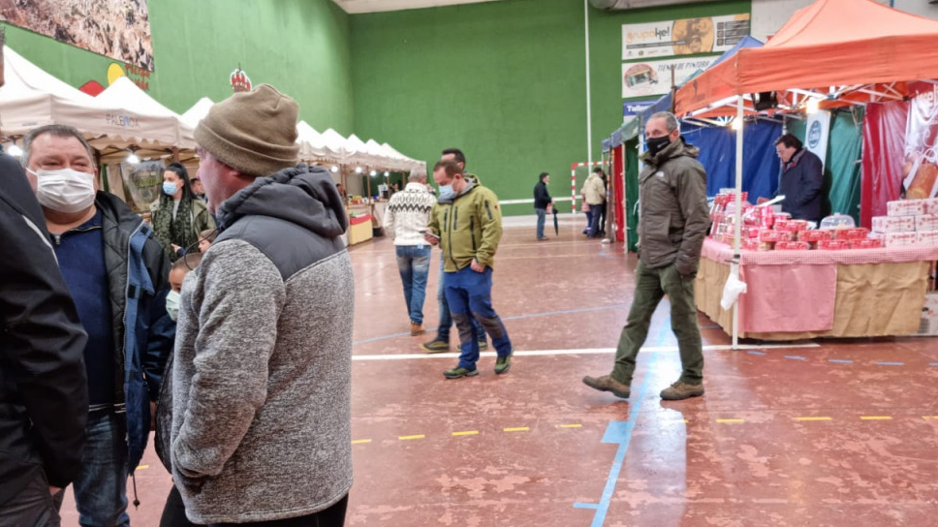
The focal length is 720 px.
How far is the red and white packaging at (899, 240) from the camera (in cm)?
605.9
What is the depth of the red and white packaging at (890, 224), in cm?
609.0
